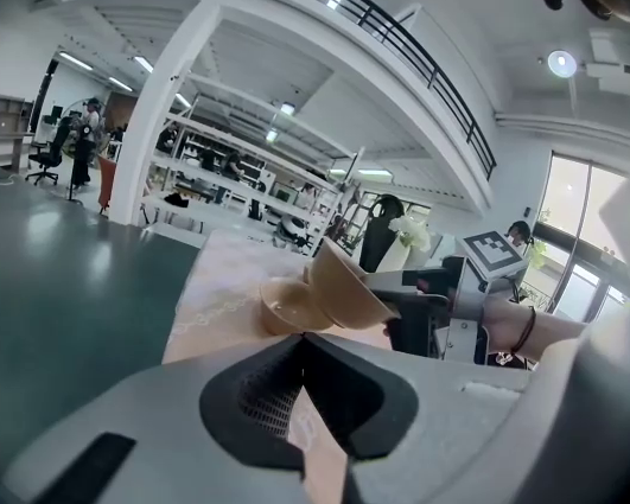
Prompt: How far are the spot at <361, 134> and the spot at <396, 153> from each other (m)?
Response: 0.8 m

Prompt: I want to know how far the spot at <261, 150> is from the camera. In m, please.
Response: 1.5 m

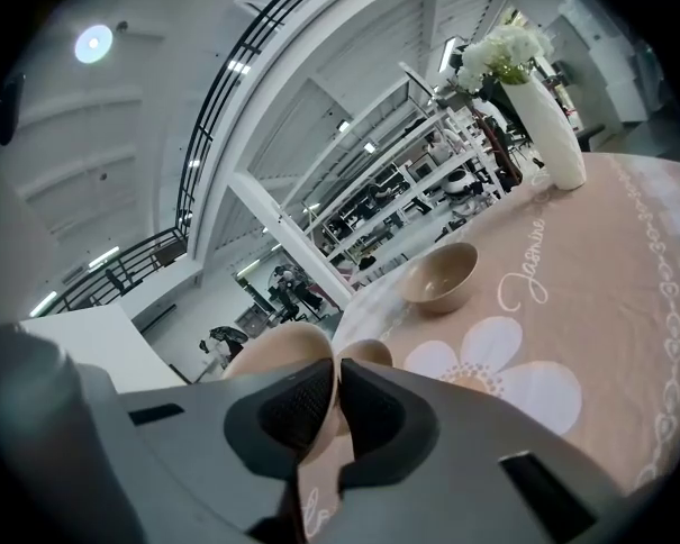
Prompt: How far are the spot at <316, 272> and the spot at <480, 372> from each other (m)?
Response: 2.0 m

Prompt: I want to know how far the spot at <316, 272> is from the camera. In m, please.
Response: 2.1 m

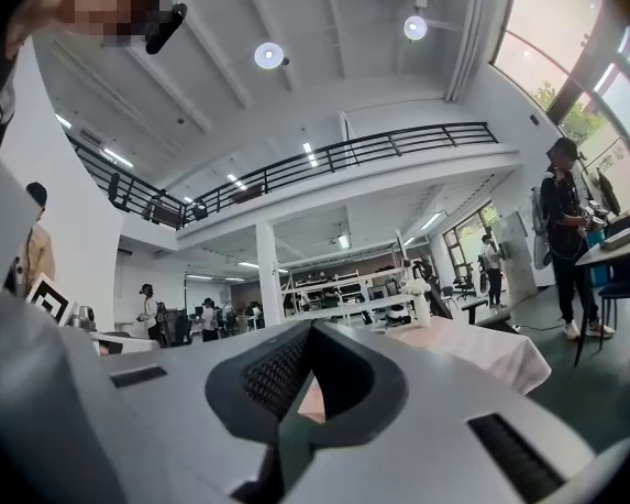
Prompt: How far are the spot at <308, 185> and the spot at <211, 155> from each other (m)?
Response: 3.4 m

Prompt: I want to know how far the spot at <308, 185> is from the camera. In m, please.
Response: 2.6 m

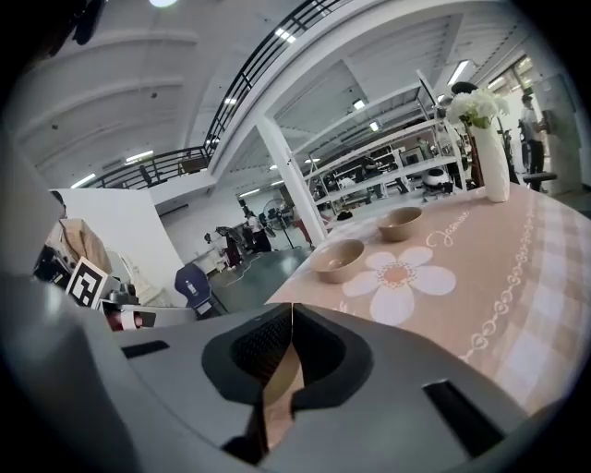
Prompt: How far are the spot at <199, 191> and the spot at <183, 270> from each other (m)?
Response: 3.1 m

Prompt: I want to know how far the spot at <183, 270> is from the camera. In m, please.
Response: 1.5 m

